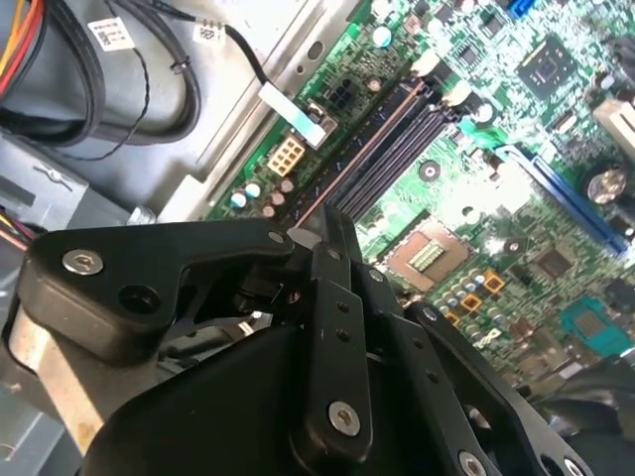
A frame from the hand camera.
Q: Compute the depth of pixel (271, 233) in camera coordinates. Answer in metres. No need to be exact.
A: It's about 0.11m away.
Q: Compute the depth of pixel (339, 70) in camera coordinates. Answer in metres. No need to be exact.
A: It's about 0.19m away.
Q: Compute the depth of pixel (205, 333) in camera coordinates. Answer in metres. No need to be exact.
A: It's about 0.28m away.
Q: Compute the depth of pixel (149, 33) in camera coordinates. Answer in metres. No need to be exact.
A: It's about 0.19m away.
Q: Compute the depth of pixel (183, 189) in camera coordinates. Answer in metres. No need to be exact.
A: It's about 0.22m away.
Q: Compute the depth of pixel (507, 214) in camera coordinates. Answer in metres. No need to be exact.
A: It's about 0.23m away.
